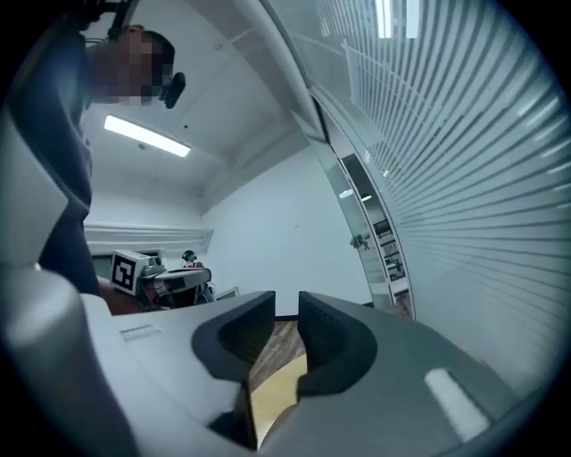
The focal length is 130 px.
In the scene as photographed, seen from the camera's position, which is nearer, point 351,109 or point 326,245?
point 351,109

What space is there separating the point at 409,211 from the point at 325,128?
4.647 ft

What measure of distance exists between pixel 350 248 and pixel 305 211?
2.669 feet

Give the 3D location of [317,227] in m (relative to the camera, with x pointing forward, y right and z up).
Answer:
(1.870, 0.430, -0.025)

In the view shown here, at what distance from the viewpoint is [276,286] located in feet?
6.843

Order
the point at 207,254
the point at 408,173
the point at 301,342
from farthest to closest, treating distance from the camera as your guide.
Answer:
1. the point at 207,254
2. the point at 301,342
3. the point at 408,173

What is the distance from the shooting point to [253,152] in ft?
8.078

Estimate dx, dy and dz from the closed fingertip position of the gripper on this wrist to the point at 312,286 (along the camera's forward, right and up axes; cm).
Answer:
(173.2, 38.5, -84.2)

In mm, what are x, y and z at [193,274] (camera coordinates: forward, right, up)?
(215, -175, -92)

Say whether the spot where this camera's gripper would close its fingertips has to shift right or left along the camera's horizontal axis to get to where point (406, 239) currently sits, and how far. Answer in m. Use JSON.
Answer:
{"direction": "right", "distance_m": 0.658}

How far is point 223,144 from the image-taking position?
7.549 ft

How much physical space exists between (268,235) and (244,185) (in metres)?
1.106

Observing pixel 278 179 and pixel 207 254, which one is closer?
pixel 278 179

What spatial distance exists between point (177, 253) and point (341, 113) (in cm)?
336.3

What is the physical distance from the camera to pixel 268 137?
234.5 cm

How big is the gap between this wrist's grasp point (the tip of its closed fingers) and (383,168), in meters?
0.770

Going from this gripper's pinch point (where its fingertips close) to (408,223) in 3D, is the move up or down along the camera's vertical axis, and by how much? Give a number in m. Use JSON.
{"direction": "up", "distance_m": 0.062}

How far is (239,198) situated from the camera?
252.5 cm

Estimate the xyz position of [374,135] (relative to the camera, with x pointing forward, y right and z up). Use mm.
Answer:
(500, 413, 425)

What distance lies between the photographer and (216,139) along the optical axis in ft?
6.998

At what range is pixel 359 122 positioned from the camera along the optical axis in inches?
22.07

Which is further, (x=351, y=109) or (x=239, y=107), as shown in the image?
(x=239, y=107)

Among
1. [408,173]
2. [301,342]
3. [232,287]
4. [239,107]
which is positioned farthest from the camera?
[232,287]

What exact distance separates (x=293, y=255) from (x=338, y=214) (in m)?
0.889

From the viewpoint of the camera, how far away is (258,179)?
235.9 cm

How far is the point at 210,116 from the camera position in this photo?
1.649 m

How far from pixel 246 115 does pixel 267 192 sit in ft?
4.676
